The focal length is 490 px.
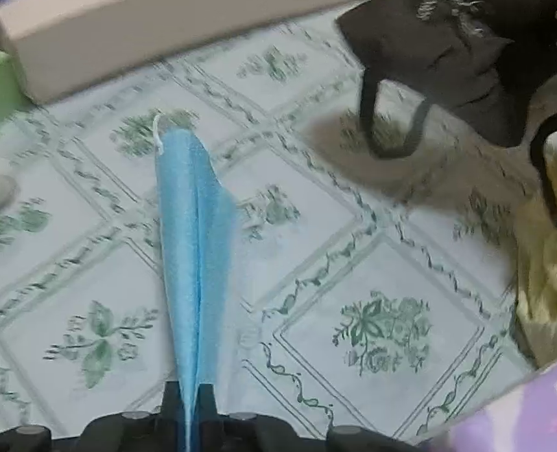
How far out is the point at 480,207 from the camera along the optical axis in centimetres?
27.6

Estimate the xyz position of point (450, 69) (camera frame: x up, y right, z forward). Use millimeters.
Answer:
(71, 79, 201)

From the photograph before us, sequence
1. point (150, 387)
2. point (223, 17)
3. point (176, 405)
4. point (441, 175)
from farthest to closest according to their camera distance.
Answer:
point (223, 17), point (441, 175), point (150, 387), point (176, 405)

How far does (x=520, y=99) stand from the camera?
20.8 centimetres

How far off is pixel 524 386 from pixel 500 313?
0.09 meters

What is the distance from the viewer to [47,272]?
21.8 centimetres

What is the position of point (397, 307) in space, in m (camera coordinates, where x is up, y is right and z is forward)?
(-0.038, 0.059, 0.230)

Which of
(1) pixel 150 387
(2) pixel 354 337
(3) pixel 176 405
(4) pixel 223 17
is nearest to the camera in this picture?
(3) pixel 176 405

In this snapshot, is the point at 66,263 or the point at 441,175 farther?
the point at 441,175

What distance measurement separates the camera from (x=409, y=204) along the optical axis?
269 millimetres

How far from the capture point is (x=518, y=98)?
20.8cm

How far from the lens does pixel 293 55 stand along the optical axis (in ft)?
1.11

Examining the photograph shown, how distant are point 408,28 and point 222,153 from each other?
0.13m

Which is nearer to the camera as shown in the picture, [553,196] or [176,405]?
[176,405]

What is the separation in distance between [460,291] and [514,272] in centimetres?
4.2

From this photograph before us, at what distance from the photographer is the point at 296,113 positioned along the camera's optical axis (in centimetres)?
30.2

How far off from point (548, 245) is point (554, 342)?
5.2 cm

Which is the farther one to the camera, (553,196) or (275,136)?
(275,136)

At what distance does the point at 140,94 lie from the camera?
0.30 m

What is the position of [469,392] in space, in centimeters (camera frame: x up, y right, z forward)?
(-7.6, 9.3, 20.8)

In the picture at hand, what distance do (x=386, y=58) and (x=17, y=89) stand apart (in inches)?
8.93

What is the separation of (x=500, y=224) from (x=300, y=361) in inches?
6.03

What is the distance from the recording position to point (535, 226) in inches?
9.66
